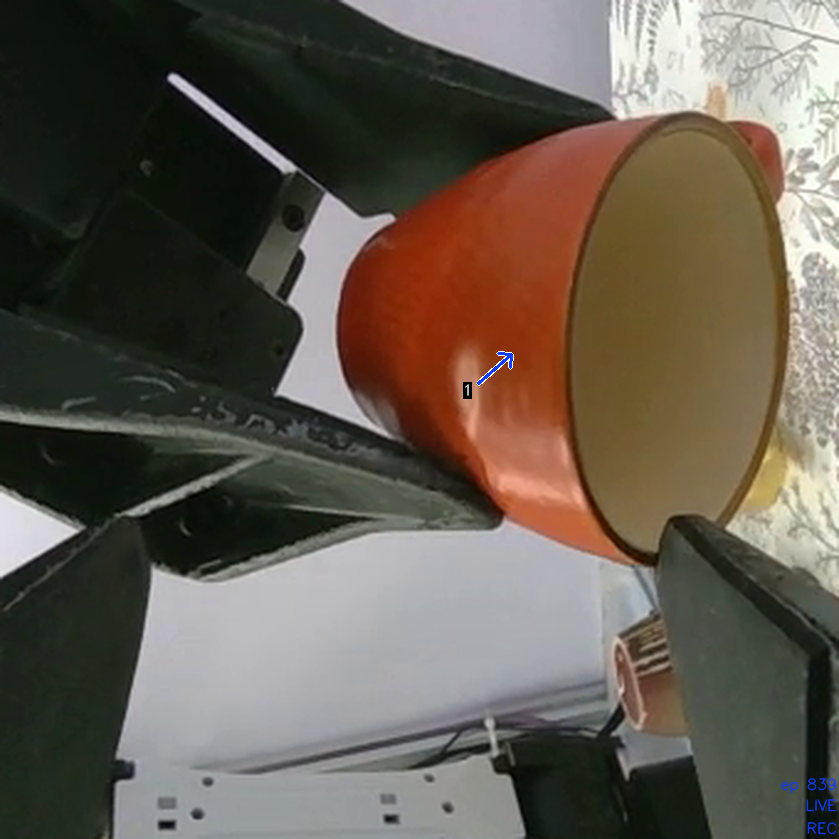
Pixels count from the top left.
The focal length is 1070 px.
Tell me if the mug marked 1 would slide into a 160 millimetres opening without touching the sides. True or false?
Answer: True
